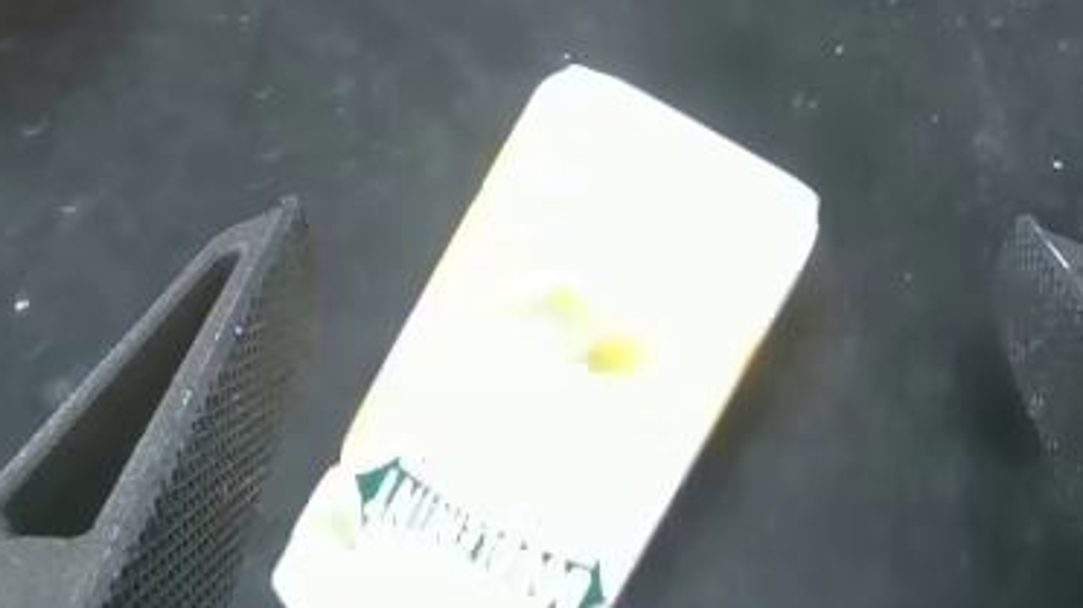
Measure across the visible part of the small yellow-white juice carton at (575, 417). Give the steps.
Physical size: about 4.1 cm
Edges: (407, 323), (686, 479)
Size in the image = sqrt((686 - 407)^2 + (479 - 323)^2) = 320 px
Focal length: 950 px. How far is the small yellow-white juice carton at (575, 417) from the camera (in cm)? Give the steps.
Distance = focal length * physical size / size in the image = 950 * 4.1 / 320 = 12.2 cm
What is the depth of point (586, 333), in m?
0.120
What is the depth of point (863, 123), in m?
0.157
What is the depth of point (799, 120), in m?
0.157
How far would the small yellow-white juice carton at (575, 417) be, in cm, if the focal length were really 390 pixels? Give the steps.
Distance = focal length * physical size / size in the image = 390 * 4.1 / 320 = 5.0 cm
